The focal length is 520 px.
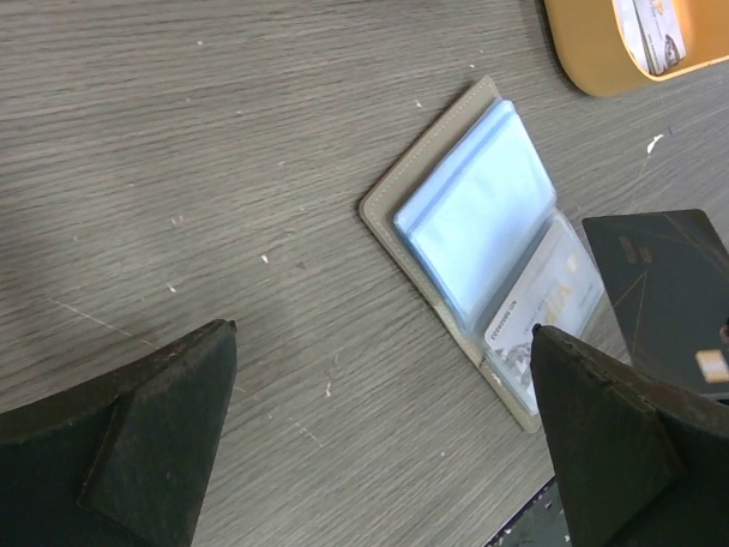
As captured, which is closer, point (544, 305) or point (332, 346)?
point (332, 346)

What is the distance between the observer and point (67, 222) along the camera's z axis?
0.519 feet

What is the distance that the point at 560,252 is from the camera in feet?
0.908

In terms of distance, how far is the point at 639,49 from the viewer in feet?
1.082

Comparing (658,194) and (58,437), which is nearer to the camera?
(58,437)

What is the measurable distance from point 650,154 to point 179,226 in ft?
1.083

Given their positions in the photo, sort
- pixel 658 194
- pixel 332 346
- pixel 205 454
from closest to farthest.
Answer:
pixel 205 454
pixel 332 346
pixel 658 194

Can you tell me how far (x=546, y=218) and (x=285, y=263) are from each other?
0.147 metres

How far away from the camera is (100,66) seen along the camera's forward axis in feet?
0.538

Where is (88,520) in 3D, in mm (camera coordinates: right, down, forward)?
(-41, 37, 79)

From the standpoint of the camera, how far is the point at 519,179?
0.839ft

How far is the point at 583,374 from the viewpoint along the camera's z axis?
0.348 feet

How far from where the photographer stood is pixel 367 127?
0.221m

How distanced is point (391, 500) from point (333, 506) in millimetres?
29

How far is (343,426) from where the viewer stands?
0.210 metres

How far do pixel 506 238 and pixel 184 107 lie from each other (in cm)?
15.5

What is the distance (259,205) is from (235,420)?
7.7 centimetres

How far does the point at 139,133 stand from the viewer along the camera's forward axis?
170 millimetres

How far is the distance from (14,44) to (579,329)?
27.9 cm

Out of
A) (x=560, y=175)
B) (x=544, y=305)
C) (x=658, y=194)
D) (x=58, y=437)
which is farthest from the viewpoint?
(x=658, y=194)

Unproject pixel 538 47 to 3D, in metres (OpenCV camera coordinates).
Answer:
(0.100, -0.129, 0.289)

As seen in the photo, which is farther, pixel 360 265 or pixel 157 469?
pixel 360 265

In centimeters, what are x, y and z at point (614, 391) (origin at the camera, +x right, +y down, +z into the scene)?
(4.5, 2.1, 9.1)
